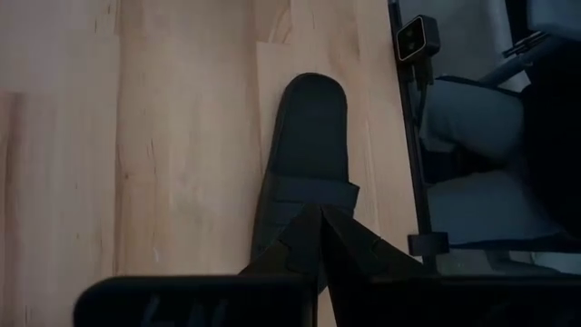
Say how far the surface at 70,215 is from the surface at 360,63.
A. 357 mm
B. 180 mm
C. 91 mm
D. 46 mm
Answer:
A. 357 mm
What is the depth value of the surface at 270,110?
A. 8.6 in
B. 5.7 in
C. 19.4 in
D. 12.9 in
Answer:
D. 12.9 in
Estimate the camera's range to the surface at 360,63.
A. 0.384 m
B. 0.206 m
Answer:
A. 0.384 m
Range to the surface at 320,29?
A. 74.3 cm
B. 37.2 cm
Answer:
B. 37.2 cm
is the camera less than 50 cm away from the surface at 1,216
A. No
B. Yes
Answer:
B. Yes
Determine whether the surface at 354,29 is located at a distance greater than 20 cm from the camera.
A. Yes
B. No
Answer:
A. Yes
